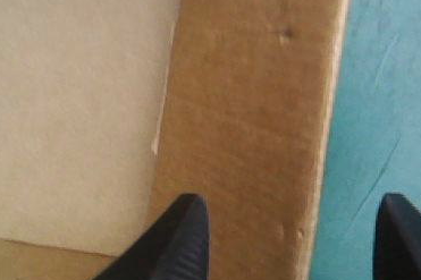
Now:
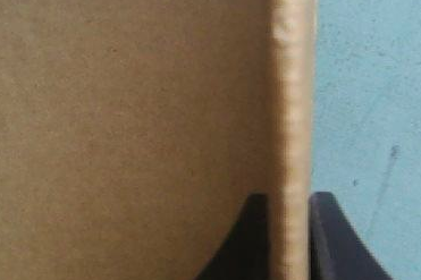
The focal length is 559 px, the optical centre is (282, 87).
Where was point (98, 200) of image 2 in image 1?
out of view
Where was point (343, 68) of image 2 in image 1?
out of view
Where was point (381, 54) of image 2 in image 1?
out of view
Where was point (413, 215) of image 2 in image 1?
out of view
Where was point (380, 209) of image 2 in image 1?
out of view
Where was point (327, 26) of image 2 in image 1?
out of view
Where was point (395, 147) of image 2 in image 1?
out of view
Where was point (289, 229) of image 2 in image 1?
moved
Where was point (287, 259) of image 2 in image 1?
moved
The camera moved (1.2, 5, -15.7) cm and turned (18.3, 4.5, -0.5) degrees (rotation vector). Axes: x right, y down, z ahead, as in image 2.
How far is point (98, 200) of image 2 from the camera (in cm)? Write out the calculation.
Match in image 1: out of view, so can't triangulate
Estimated depth ≈ 17.4 cm
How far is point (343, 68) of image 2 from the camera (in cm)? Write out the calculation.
Match in image 1: out of view, so can't triangulate
Estimated depth ≈ 42.9 cm
